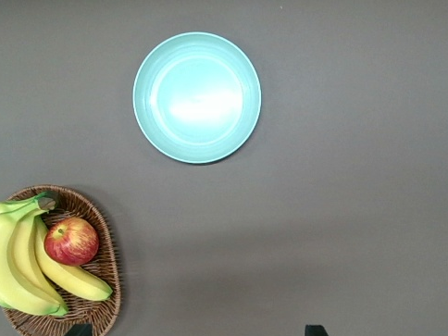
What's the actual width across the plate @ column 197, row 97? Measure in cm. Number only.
20

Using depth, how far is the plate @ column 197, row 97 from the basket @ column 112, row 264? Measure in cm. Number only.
30

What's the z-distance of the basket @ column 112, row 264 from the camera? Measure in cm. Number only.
58

